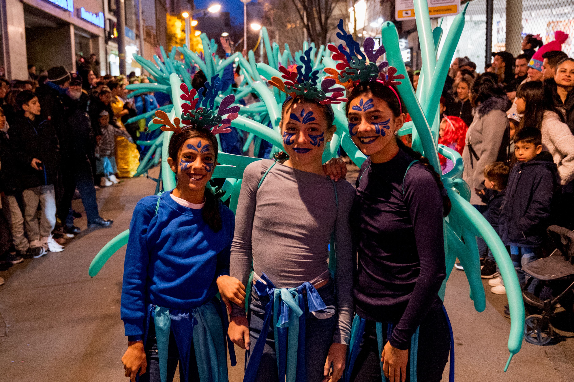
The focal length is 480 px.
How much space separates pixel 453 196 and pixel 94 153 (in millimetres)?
7190

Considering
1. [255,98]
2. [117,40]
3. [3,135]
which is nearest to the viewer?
[3,135]

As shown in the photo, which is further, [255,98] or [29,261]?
[255,98]

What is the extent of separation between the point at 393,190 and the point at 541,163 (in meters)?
2.33

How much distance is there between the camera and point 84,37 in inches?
688

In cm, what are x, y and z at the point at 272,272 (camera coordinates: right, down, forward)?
(-5, 29, 169)

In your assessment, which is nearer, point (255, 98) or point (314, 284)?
point (314, 284)

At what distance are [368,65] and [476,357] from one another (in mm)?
2266

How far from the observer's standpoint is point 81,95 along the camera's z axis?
20.4ft

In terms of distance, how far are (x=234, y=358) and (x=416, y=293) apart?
3.05 ft

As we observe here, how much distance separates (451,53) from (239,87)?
3099 millimetres

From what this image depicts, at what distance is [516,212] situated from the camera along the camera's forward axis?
3.49 m

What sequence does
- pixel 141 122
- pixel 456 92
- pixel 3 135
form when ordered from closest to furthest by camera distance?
pixel 3 135 < pixel 456 92 < pixel 141 122

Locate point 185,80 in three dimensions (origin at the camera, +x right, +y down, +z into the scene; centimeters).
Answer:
(-86, -94, 409)

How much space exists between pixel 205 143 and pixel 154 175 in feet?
27.7

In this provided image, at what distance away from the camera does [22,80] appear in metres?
5.66

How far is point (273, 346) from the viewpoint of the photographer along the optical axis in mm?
1683

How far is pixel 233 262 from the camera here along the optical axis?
5.73 ft

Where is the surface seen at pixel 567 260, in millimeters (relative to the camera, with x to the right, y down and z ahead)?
(1826, 453, 3145)

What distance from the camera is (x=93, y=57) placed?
38.9 ft

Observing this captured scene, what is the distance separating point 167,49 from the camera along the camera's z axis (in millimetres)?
45250

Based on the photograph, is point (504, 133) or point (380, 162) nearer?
point (380, 162)

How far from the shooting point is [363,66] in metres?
1.58
